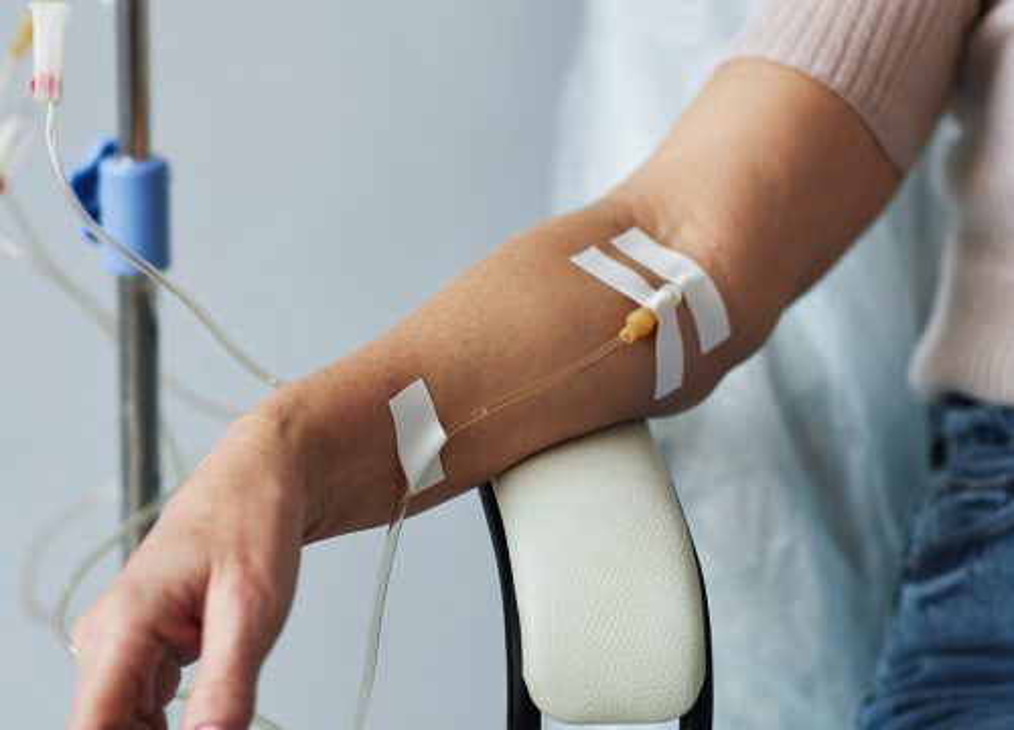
Query: Estimate how far from the lens the blue plastic clamp is. No need to be exact.
Result: 1.3 meters
